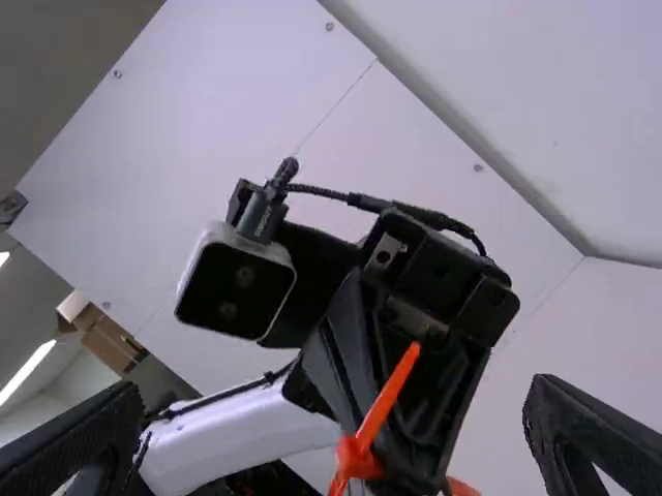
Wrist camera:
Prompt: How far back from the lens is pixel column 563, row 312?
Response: About 78.6 centimetres.

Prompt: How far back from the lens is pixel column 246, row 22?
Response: About 78.9 centimetres.

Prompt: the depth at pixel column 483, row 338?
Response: About 16.7 centimetres.

